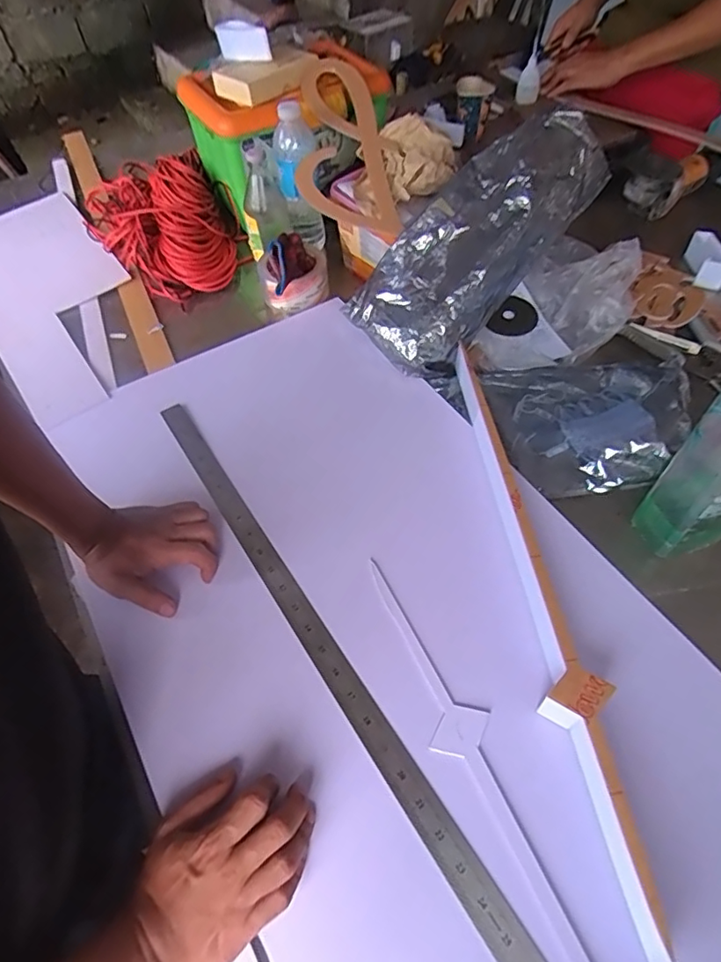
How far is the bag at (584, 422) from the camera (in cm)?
64.3
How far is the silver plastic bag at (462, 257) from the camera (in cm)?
71.8
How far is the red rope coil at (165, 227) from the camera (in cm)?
90.2
